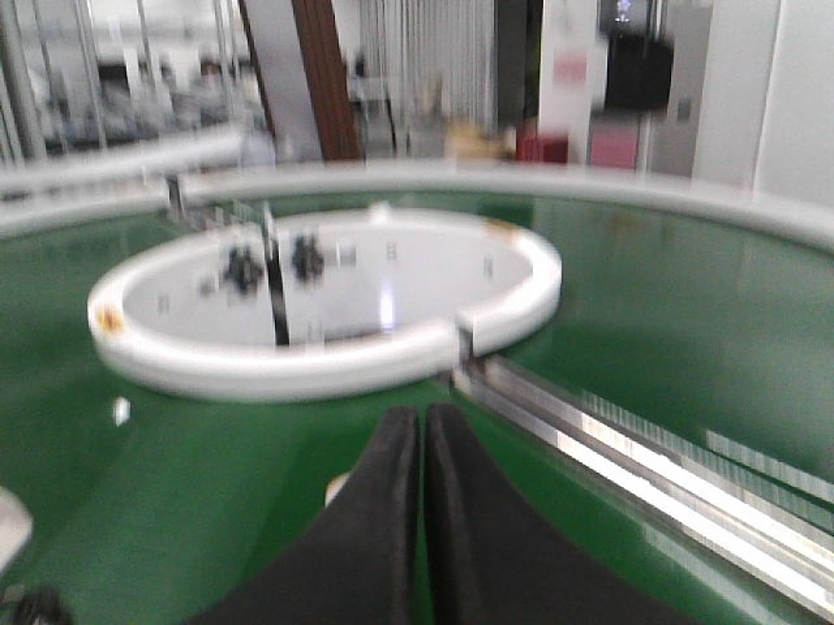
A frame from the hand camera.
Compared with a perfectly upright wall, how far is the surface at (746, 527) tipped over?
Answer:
88 degrees.
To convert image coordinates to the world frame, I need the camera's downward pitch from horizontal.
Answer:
23 degrees.
